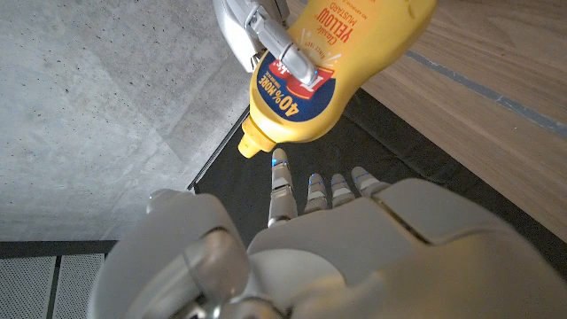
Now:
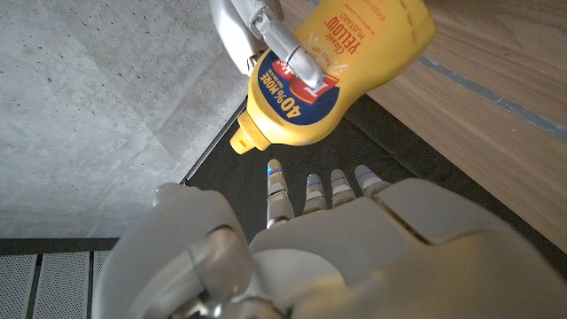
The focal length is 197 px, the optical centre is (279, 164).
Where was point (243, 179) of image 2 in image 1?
[249, 181]
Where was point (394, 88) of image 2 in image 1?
[396, 88]
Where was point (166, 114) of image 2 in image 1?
[175, 120]
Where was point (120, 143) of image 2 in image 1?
[132, 149]
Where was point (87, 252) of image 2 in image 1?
[102, 254]
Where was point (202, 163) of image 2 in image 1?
[210, 166]
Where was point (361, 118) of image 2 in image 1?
[365, 118]
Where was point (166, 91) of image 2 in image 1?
[174, 98]
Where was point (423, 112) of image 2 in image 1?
[426, 112]
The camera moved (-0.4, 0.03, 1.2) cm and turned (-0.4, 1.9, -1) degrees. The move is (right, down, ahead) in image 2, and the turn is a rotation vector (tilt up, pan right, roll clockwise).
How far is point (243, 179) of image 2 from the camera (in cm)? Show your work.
Match in image 1: (249, 181)
Lens distortion: small
Corrected for the turn = (249, 181) rotated by (0.4, -1.9, 1) degrees = (242, 179)
Disparity in x = 242 - 243 = -1 px, too small to triangulate
Depth by eye ≈ 81.8 cm
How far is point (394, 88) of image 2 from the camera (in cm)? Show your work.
Match in image 1: (396, 88)
Lens distortion: small, but non-square pixels can throw off triangulation
Depth by eye ≈ 44.2 cm
